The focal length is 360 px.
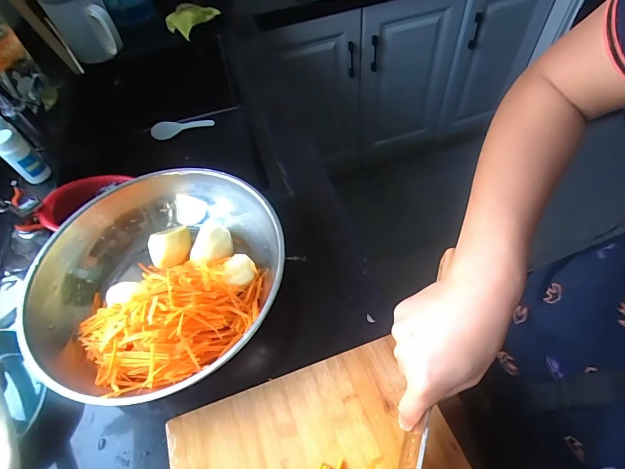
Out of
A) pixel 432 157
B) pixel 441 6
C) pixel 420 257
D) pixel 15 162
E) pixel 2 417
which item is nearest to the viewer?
pixel 2 417

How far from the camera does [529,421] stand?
0.472 meters

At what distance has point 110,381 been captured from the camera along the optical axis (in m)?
0.398

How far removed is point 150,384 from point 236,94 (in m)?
0.937

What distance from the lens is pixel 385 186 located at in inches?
65.05

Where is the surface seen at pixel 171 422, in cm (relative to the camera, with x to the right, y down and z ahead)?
(-15.0, 20.0, 39.1)

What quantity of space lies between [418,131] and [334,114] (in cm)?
40.4

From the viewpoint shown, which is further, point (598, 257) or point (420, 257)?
point (420, 257)

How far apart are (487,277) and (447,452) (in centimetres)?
19.7

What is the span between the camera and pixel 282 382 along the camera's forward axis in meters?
0.402

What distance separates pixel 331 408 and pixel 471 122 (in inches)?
58.03

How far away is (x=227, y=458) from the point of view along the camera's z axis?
1.200ft

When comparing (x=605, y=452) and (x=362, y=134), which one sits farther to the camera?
(x=362, y=134)

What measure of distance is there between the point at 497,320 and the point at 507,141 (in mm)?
157

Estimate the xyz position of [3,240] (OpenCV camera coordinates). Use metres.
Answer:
(-0.494, 0.009, 0.589)

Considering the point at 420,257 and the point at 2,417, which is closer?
the point at 2,417

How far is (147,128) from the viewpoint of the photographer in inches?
42.42

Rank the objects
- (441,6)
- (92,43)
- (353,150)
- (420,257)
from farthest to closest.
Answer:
1. (420,257)
2. (353,150)
3. (441,6)
4. (92,43)

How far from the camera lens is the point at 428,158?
1608 millimetres

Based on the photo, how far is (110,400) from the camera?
1.174ft

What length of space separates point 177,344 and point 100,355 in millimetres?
98

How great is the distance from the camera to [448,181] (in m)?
1.731

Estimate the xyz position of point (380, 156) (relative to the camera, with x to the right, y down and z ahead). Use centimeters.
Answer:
(28.5, -32.7, 151.1)
